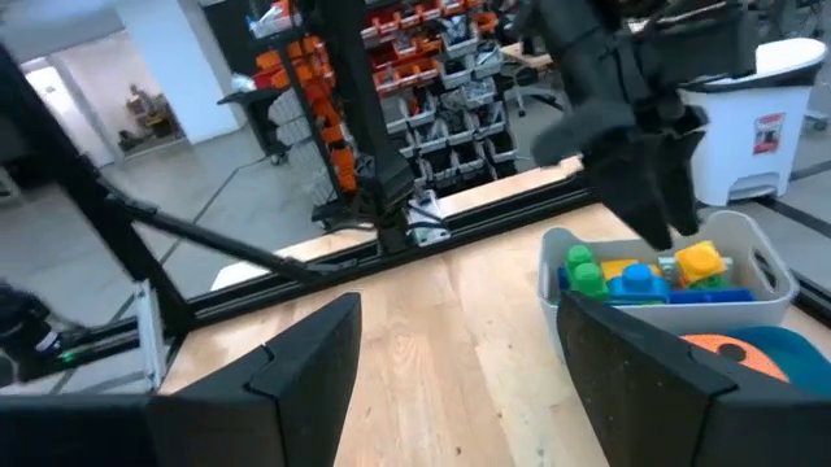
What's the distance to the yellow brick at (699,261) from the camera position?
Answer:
384 millimetres
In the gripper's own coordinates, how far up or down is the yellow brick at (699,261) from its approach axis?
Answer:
down by 101 millimetres
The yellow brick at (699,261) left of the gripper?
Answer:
no
